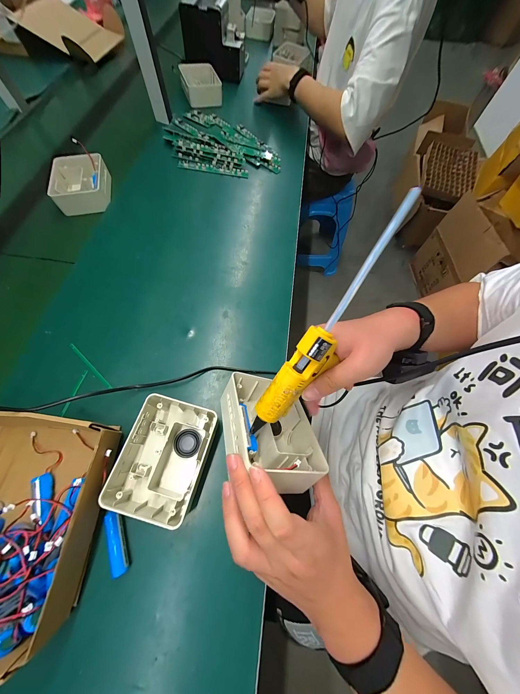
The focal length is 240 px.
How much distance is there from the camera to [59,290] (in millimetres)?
456

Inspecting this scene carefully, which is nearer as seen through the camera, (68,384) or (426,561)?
(426,561)

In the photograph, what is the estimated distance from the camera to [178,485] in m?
0.332

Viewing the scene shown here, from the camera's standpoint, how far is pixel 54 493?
31.2cm

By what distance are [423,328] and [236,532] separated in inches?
11.89

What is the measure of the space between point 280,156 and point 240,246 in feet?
1.156

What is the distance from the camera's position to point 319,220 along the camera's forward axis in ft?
4.853

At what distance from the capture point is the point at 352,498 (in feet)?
1.140

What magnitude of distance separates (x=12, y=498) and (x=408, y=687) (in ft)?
1.604

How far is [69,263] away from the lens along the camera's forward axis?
19.06 inches

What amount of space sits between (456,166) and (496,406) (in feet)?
5.878

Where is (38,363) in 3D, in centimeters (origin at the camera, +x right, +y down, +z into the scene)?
(-36.9, 2.8, 39.3)

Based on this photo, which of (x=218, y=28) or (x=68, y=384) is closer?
(x=68, y=384)

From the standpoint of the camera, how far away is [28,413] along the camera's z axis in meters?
0.286

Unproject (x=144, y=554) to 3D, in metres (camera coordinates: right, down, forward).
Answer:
(-0.148, 0.266, 0.303)

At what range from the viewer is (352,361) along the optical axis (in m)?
0.250

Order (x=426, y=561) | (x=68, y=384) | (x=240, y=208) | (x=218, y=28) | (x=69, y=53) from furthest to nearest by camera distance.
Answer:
1. (x=69, y=53)
2. (x=218, y=28)
3. (x=240, y=208)
4. (x=68, y=384)
5. (x=426, y=561)

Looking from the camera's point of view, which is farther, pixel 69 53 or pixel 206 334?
pixel 69 53

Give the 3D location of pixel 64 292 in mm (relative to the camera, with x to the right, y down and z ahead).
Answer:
(-378, -106, 457)

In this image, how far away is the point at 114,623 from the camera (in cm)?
27.6

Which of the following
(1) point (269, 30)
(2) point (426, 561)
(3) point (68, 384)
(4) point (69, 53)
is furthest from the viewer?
(1) point (269, 30)

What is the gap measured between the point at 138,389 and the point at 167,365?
0.057 metres

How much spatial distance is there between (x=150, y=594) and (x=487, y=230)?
1467mm
